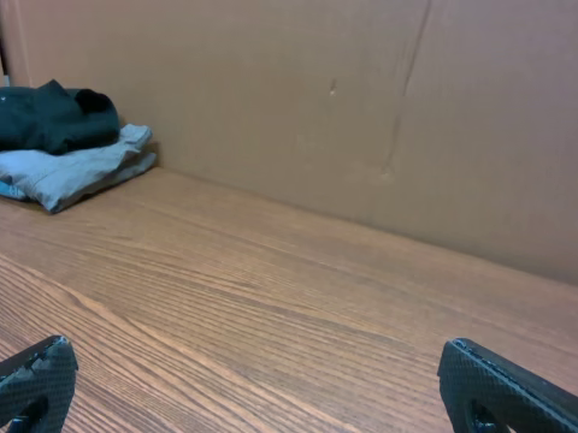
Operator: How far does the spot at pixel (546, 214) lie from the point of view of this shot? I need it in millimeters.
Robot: The range from the camera to the spot at pixel (546, 214) is 552 mm.
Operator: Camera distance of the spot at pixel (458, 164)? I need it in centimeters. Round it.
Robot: The camera is separated from the spot at pixel (458, 164) by 56 cm.
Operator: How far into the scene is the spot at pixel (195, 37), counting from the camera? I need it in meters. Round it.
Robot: The distance between the lens and the spot at pixel (195, 37) is 0.63 m.
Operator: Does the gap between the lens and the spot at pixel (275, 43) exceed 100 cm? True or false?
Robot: False.
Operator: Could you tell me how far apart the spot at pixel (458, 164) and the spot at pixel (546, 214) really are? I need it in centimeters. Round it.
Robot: As the crow flies, the spot at pixel (458, 164) to the spot at pixel (546, 214) is 13 cm.
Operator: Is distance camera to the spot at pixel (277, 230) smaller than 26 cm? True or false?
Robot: False.
